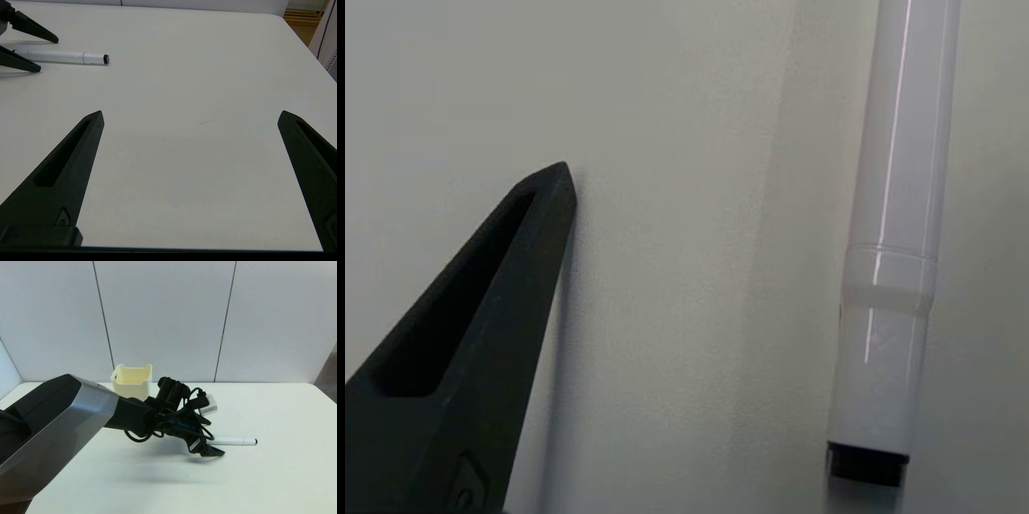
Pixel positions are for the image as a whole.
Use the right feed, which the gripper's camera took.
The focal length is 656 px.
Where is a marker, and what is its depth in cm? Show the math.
Pixel: (904, 152)
Edges: (859, 158), (946, 169)
Apparent size = √((946 - 859)² + (169 - 158)²) = 88 px
Real size ≈ 1.7 cm
Distance from the camera = focal length · real size / apparent size = 656 · 1.7 / 88 = 12.7 cm
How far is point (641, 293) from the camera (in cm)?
12.7
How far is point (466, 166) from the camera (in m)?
0.136
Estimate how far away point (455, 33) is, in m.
0.145
